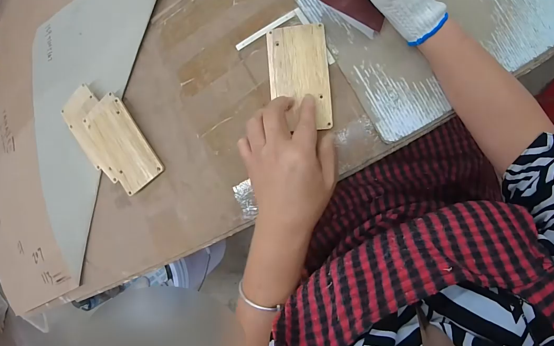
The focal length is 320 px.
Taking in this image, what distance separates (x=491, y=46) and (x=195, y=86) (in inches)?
14.16

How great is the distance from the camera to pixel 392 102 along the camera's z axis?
324 millimetres

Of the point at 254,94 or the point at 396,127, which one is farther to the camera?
the point at 254,94

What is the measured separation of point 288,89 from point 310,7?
102 millimetres

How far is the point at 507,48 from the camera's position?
0.284m

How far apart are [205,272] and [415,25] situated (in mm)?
887

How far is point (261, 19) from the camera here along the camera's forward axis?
355mm

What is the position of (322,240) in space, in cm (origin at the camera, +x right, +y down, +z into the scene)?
(6.5, 9.7, 45.6)

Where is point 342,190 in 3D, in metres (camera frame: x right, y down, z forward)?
(0.103, 0.027, 0.500)

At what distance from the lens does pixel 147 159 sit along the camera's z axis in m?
0.387

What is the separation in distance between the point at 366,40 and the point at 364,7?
47 mm

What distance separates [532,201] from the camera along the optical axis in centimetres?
22.7

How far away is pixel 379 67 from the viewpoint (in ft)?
1.066

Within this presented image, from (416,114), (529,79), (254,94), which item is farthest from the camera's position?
(529,79)

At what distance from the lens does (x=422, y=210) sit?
37.9cm

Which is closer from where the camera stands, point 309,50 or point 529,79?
point 309,50

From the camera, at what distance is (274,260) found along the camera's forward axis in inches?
11.85

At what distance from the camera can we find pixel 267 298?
306mm

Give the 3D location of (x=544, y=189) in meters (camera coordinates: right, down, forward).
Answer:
(0.239, 0.017, 0.215)

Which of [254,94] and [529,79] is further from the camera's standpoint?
[529,79]

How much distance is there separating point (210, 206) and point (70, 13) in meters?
0.410

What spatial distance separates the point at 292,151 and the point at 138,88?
9.65 inches

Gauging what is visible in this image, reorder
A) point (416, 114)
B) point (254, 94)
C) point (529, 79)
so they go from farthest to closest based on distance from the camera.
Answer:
point (529, 79)
point (254, 94)
point (416, 114)
